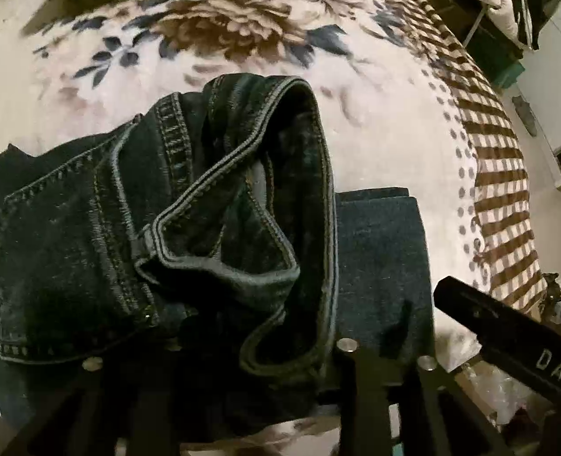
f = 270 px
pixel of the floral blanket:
(211,25)
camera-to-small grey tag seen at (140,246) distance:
not in view
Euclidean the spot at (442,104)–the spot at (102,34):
35.7 centimeters
